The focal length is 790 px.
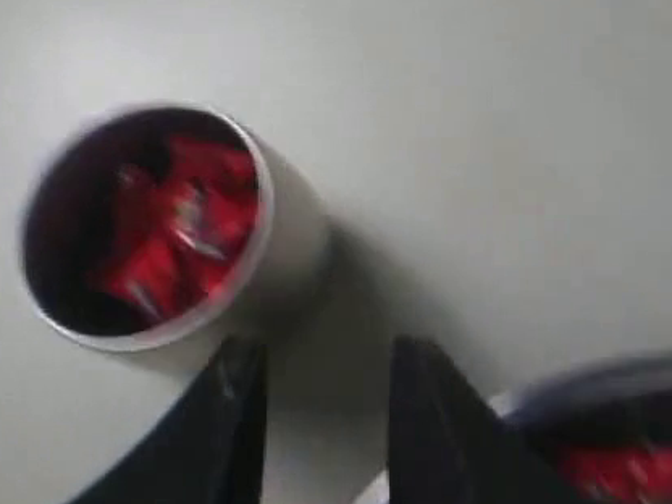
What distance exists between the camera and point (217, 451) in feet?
0.280

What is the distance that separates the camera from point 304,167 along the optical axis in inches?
10.48

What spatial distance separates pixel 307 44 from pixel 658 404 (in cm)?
16.2

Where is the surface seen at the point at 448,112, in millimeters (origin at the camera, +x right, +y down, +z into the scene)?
(37, -46, 259)

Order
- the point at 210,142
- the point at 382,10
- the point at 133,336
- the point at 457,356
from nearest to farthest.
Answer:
the point at 133,336 < the point at 210,142 < the point at 457,356 < the point at 382,10

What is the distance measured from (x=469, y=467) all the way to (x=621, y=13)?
212 mm

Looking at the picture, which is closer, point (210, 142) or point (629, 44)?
point (210, 142)

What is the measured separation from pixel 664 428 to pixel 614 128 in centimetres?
9.0

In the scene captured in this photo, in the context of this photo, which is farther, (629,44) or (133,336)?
(629,44)

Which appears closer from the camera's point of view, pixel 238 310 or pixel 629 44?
pixel 238 310

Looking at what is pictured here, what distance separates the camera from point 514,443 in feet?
0.294

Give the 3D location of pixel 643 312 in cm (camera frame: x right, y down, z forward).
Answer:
(8.8, 1.7, 23.1)

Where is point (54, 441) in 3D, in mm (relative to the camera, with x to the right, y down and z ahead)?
(-90, 60, 262)

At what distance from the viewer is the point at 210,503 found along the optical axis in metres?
0.076

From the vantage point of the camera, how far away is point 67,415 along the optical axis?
0.864 feet

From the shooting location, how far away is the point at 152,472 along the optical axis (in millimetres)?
81

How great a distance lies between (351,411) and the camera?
0.798 ft

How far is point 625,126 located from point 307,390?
0.127 m

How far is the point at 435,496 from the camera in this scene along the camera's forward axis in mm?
89

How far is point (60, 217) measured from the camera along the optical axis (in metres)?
0.207

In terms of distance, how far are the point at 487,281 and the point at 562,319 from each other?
2.4cm

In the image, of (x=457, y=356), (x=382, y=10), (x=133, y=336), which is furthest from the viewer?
(x=382, y=10)

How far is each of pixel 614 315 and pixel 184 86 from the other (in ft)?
0.541
